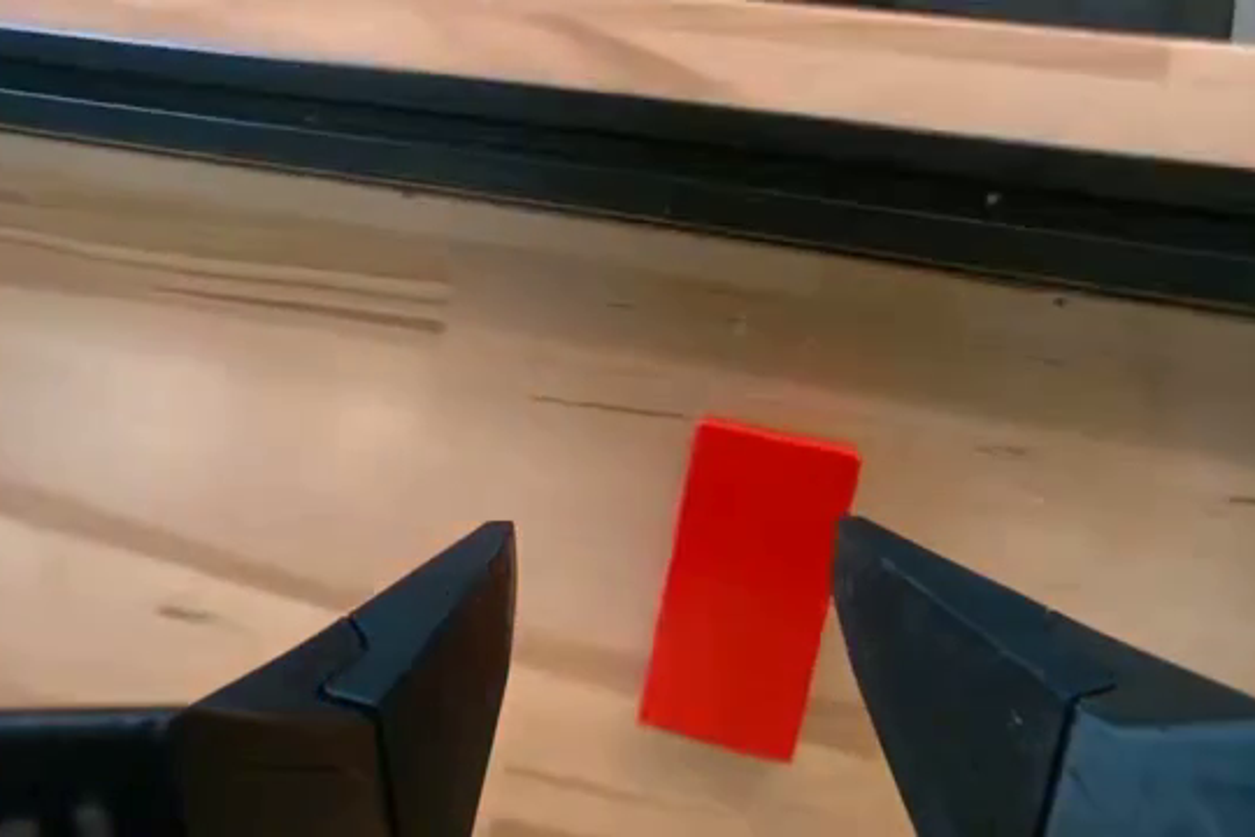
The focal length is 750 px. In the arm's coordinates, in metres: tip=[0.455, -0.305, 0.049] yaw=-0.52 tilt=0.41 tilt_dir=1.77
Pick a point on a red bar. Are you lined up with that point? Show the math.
Red bar: pixel (749, 589)
Spot straight below the gripper: (716, 512)
Offset right in the image ≈ 0.007 m
Offset up in the image ≈ -0.014 m
Image right, in the arm's axes = (cos(yaw), sin(yaw)) = (cos(-0.52), sin(-0.52)) = (0.868, -0.497)
Image up, in the arm's axes = (-sin(yaw), cos(yaw)) = (0.497, 0.868)
Move = offset right * image right + offset up * image up = 0.007 * (0.868, -0.497) + (-0.014) * (0.497, 0.868) = (-0.001, -0.016) m
New position = tip + move = (0.455, -0.305) + (-0.001, -0.016) = (0.454, -0.321) m
Length of the move = sqrt((-0.001)^2 + (-0.016)^2) = 0.016 m
Lined up (within 0.02 m)? 0.016 < 0.02, so yes
